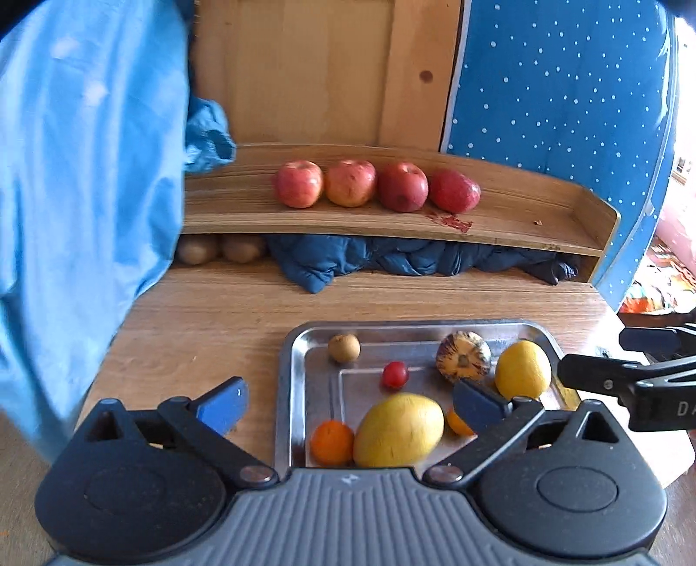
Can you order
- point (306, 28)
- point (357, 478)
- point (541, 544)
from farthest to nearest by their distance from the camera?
point (306, 28), point (357, 478), point (541, 544)

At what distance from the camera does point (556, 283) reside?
42.8 centimetres

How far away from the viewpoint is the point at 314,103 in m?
0.381

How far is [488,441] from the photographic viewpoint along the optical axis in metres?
0.070

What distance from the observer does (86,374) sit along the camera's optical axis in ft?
0.788

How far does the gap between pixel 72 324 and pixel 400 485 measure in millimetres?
329

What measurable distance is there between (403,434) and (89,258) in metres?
0.320

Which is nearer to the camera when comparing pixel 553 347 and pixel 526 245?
pixel 553 347

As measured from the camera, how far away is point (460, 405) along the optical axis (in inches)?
4.91

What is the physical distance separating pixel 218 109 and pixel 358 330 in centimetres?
32.8

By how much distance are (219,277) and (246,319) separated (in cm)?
8.8

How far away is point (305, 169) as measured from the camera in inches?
14.26

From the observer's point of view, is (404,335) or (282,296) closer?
(404,335)

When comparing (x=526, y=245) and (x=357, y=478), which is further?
(x=526, y=245)

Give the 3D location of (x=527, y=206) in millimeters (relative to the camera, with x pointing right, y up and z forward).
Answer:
(296, 159, 465)

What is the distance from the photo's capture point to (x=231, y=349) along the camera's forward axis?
0.302 m

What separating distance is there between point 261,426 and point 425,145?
0.412m

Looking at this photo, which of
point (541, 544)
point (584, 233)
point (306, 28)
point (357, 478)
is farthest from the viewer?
point (584, 233)

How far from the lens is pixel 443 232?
0.382 meters

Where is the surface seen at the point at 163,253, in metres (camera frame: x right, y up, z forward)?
(-0.240, 0.062, 0.363)

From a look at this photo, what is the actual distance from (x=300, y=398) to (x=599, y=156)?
0.600 metres

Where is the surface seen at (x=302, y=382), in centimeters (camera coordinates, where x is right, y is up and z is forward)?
(-4.2, -7.2, 28.1)

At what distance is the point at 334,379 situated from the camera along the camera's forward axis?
0.288 m
